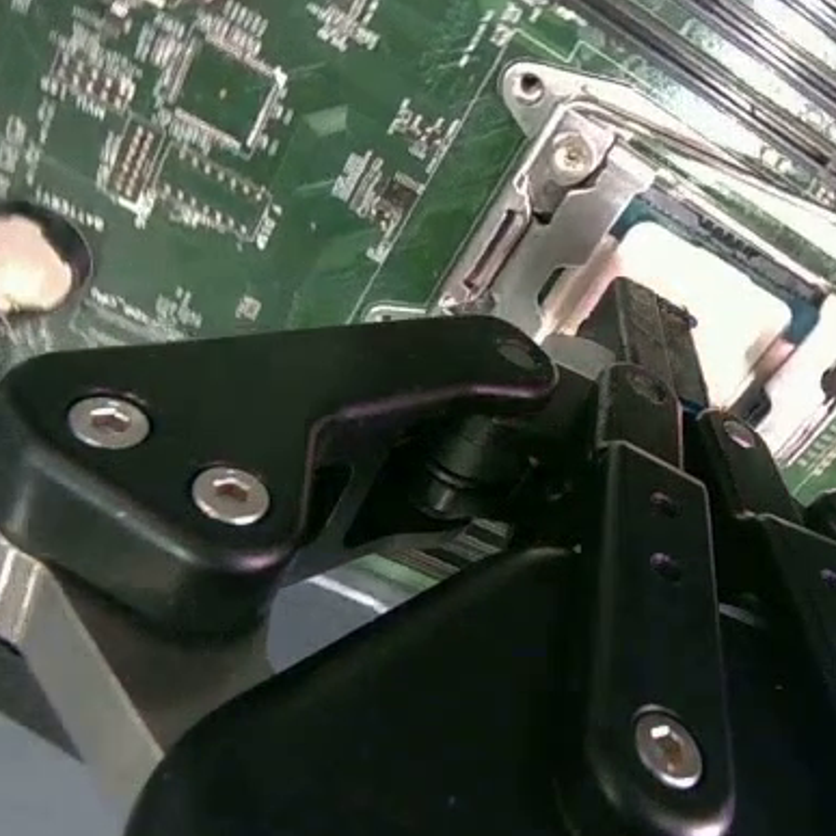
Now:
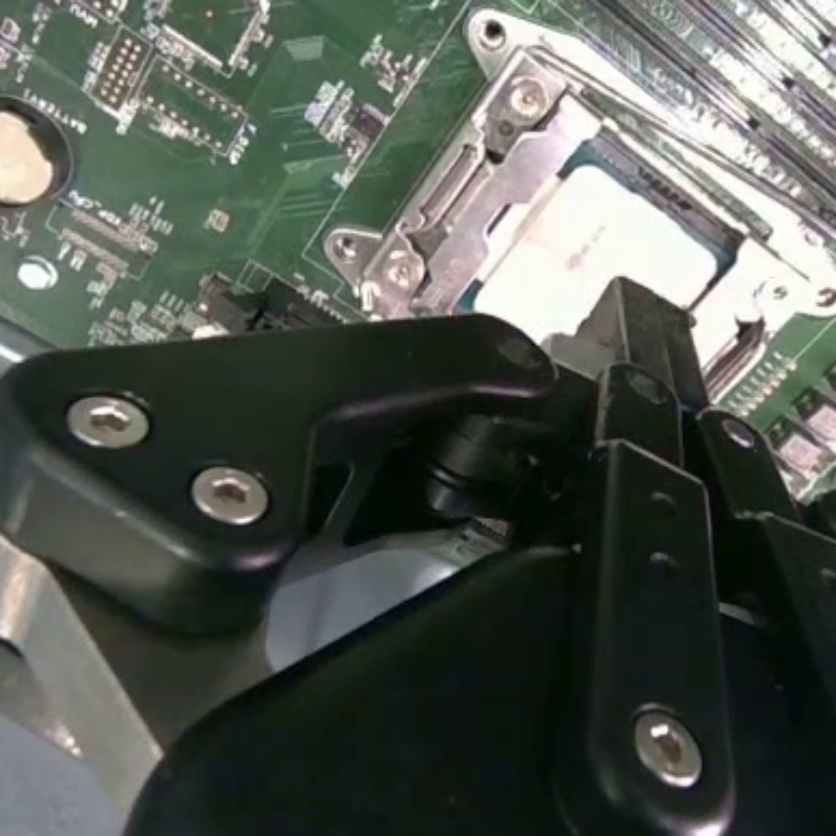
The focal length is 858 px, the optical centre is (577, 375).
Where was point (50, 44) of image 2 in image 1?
[59, 140]
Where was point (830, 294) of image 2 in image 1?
out of view
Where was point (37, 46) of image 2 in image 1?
[45, 144]
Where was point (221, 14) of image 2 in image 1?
[235, 92]
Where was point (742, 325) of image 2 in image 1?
[822, 377]
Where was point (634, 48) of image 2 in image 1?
[685, 90]
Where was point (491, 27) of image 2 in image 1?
[527, 80]
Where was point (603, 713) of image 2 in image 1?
on the gripper
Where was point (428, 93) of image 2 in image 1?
[464, 157]
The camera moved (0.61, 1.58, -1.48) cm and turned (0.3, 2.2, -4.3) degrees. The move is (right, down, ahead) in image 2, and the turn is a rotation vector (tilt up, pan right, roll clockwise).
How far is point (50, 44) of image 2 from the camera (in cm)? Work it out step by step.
Match in image 1: (59, 140)
Lens distortion: small
Corrected for the turn = (59, 140) rotated by (-0.3, -2.2, 4.3) degrees = (33, 99)
Shift in y = 99 - 44 = 55 px
Pixels from centre = 99 - 375 = -276 px
Depth = (focal length × move down - pixels from centre × move ahead) / shift = (858 × 1.58 - (-276) × (-1.48)) / 55 = (1355.64 - 408.48) / 55 = 947.16 / 55 = 17.2 cm
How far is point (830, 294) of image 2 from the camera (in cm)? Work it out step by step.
Match in image 1: out of view, so can't triangulate
Estimated depth ≈ 20.1 cm
